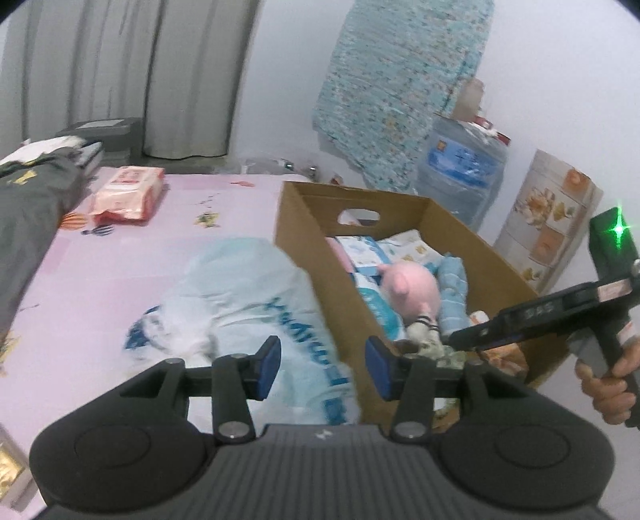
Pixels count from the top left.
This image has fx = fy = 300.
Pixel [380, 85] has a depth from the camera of 4.4 feet.
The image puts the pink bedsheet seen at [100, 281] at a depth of 1.0 feet.
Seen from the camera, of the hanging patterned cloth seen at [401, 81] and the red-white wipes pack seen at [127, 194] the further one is the hanging patterned cloth.
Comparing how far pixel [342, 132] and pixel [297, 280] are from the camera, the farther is pixel [342, 132].
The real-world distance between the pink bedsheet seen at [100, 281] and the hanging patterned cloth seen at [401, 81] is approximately 4.8 feet.
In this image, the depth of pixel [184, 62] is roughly 5.5 feet.
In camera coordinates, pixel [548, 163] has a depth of 1.8 feet.
